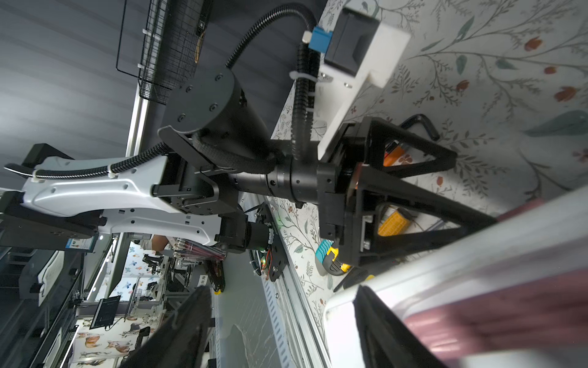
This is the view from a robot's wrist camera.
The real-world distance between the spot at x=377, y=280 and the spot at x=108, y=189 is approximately 11.1 inches.
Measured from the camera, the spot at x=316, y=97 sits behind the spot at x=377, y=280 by 1.1 inches.
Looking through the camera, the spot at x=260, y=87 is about 25.3 inches away.
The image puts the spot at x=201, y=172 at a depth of 7.5 inches.
